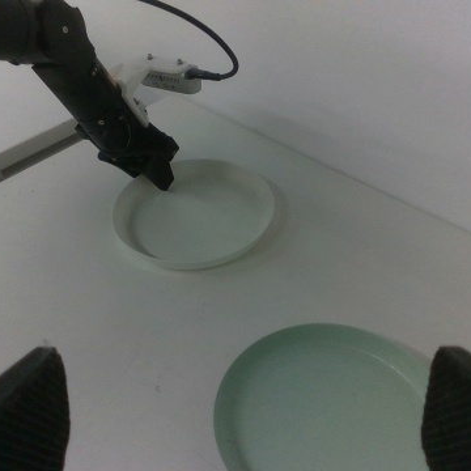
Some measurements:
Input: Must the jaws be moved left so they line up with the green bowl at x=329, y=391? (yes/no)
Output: no
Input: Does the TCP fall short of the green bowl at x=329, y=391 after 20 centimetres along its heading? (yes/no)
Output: yes
